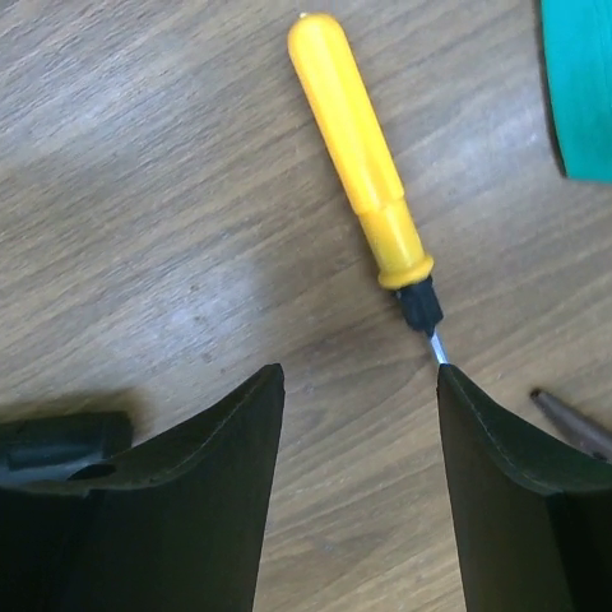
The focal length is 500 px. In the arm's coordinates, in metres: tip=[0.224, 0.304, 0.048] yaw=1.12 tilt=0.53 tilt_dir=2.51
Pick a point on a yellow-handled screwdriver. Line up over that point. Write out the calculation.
Yellow-handled screwdriver: at (320, 51)
Where the gripper would land: (352, 330)
Gap right in the picture ~ -0.008 m
Gap up in the picture ~ 0.090 m
Picture right, in the arm's axes = (cos(yaw), sin(yaw)) = (cos(1.12), sin(1.12)) = (0.436, 0.900)
Picture up, in the arm's axes = (-sin(yaw), cos(yaw)) = (-0.900, 0.436)
Move = gap right * picture right + gap up * picture up = -0.008 * (0.436, 0.900) + 0.090 * (-0.900, 0.436) = (-0.084, 0.032) m
Goal = tip + move = (0.224, 0.304) + (-0.084, 0.032) = (0.140, 0.336) m
Length of the move = sqrt((-0.084)**2 + 0.032**2) = 0.090 m
Already lined up (within 0.02 m)? 0.090 >= 0.02, so no
